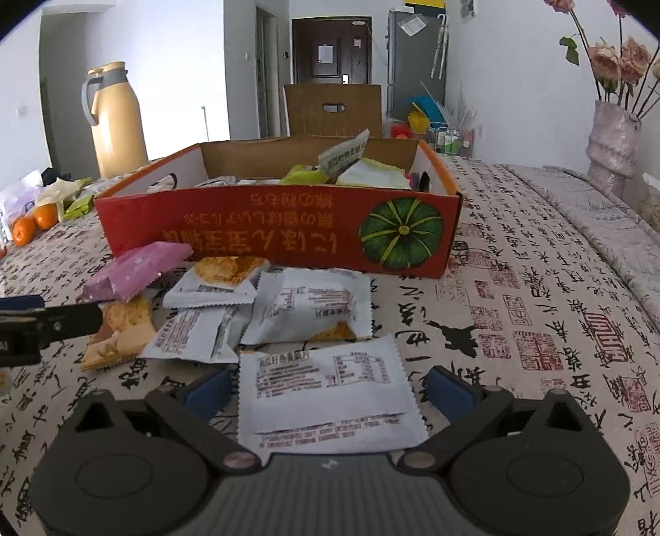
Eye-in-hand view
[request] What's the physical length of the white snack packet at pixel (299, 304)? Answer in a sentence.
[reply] The longest measurement of the white snack packet at pixel (299, 304) is around 69 millimetres.
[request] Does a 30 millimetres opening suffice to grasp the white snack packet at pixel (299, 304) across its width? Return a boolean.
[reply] False
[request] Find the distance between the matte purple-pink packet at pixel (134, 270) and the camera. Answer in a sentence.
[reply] The scene depth at the matte purple-pink packet at pixel (134, 270) is 183 millimetres.
